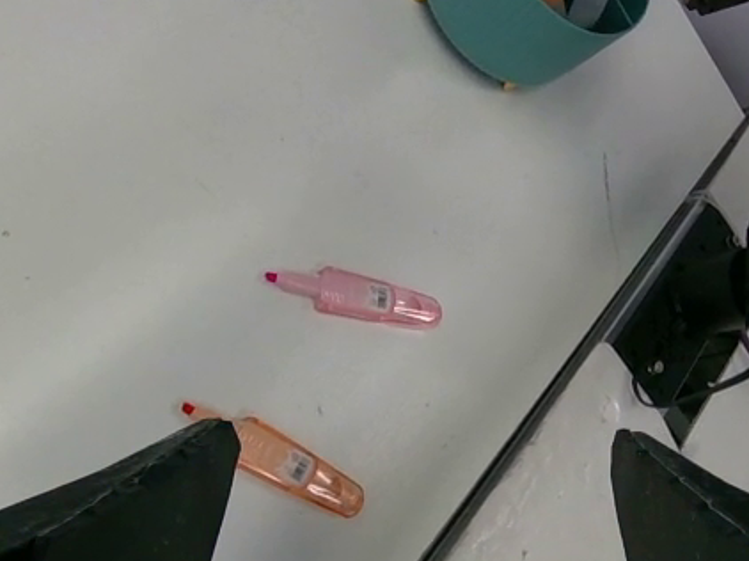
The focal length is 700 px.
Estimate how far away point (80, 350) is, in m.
0.338
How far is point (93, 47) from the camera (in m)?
0.360
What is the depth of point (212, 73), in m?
0.394
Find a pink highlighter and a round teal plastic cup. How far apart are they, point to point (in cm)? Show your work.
Pink highlighter: at (343, 293), depth ≈ 40.9 cm
Round teal plastic cup: at (485, 6), depth ≈ 43.7 cm
Offset in the image plane ≈ 20.3 cm
Depth offset = 43.7 − 40.9 = 2.8 cm
Straight-line distance = √(offset in the image plane² + depth offset²) = √(20.3² + 2.8²) = 20.5 cm
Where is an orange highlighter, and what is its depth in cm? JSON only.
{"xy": [272, 455], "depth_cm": 37.0}
